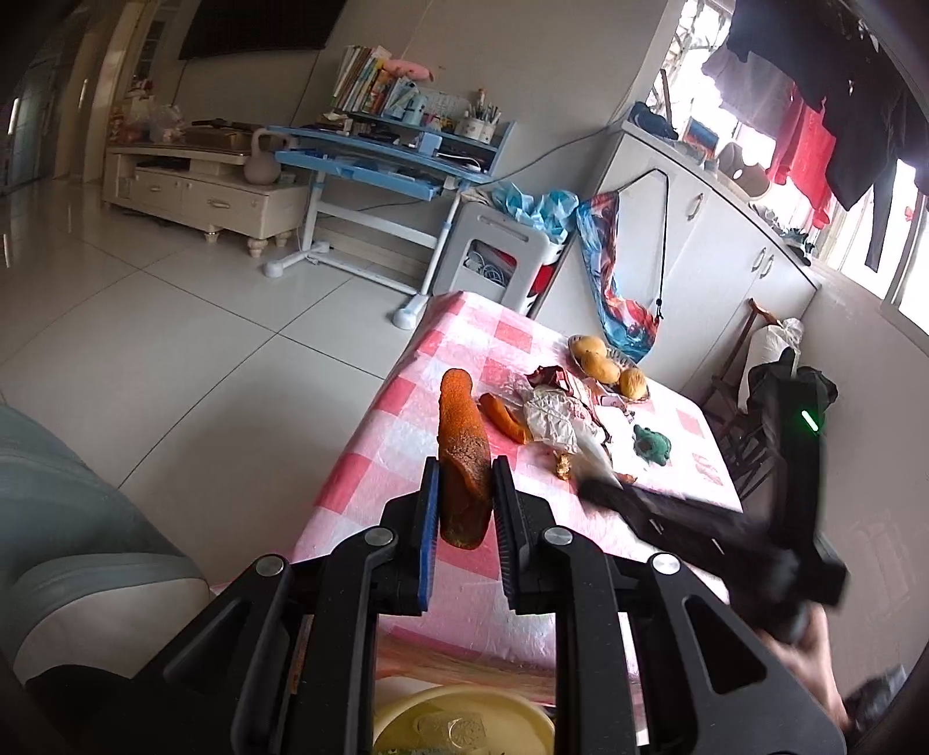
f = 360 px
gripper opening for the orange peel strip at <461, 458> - 1.7 cm
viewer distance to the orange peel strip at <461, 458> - 11.5 cm
